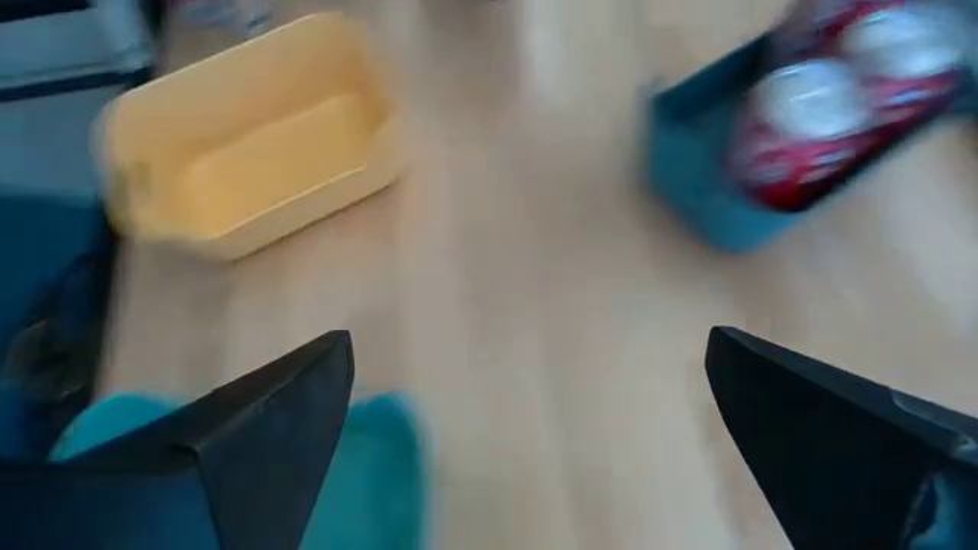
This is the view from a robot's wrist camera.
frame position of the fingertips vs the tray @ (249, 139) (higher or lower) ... Lower
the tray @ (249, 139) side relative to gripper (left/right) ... Left
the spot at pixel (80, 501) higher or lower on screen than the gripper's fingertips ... Lower
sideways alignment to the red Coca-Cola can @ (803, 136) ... Right by 16.2 cm
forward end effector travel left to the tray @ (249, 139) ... 36.9 cm
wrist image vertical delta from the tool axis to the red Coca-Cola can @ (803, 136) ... Up by 3.1 cm
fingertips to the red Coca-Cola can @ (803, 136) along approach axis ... 18.4 cm
